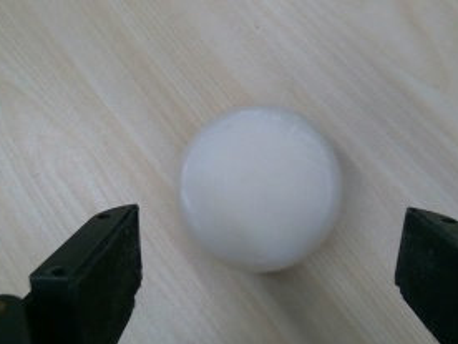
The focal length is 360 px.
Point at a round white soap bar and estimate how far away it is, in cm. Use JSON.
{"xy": [259, 178], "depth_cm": 13.2}
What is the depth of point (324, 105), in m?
0.17
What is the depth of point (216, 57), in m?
0.17
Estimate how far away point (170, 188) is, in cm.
17.0
